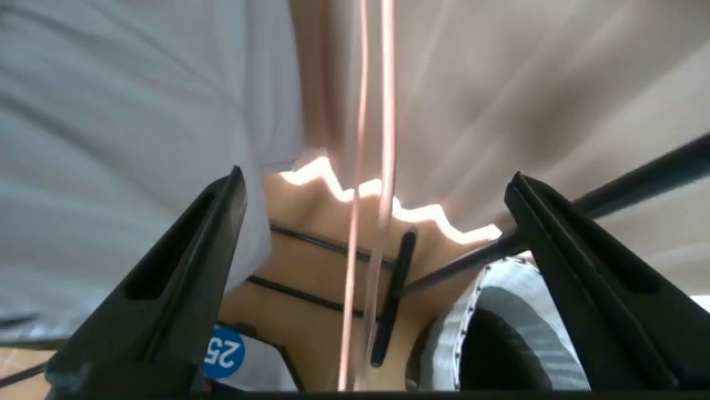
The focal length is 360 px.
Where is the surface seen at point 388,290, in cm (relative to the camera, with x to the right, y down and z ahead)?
(10.4, 26.1, 104.8)

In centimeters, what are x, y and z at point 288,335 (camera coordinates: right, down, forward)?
(-17.9, 37.7, 101.1)

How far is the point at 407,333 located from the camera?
101.2 centimetres

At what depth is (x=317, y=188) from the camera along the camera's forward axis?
113.3 cm

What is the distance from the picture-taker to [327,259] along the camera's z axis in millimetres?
1073

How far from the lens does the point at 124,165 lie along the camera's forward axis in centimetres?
27.2

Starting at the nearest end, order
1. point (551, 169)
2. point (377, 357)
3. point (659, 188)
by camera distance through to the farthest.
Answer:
point (659, 188), point (551, 169), point (377, 357)

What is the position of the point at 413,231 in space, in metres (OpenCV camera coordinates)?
(0.182, 0.094, 1.090)

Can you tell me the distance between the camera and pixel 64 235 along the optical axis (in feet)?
0.799

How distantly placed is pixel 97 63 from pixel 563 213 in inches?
11.06

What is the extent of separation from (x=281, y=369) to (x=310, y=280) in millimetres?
324

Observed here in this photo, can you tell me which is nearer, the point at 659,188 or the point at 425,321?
the point at 659,188

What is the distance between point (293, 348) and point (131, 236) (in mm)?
802

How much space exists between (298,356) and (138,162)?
2.793 feet

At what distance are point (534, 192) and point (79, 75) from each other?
0.269m

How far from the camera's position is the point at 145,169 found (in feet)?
0.965

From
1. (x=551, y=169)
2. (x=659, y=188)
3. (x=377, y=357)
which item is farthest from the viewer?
(x=377, y=357)

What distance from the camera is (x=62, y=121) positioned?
222 millimetres

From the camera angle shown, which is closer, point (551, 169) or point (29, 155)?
point (29, 155)

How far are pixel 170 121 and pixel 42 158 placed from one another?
4.10 inches

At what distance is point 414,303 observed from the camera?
103.3 cm

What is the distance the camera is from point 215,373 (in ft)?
2.404
